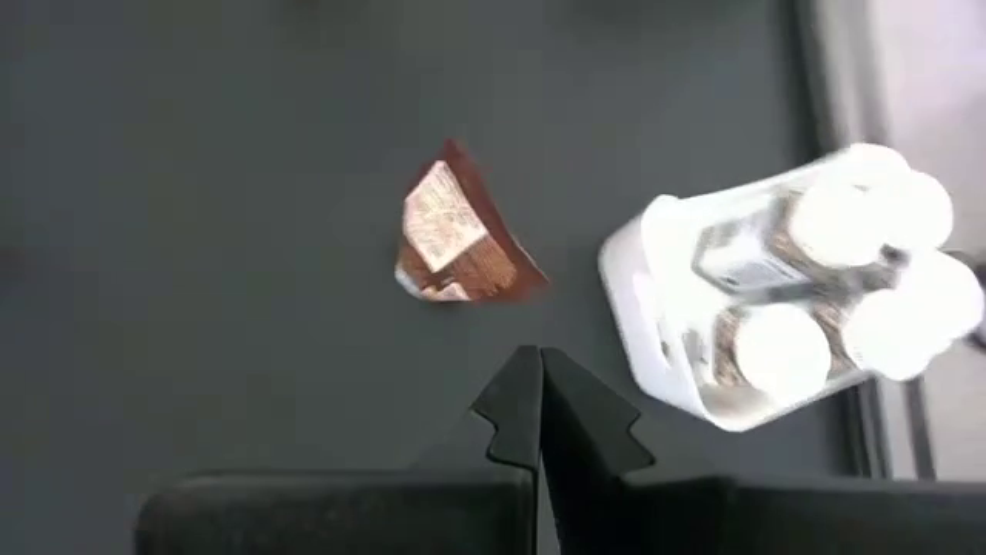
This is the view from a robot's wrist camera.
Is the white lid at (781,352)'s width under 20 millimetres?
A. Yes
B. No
B. No
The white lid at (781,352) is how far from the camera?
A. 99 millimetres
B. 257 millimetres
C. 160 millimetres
B. 257 millimetres
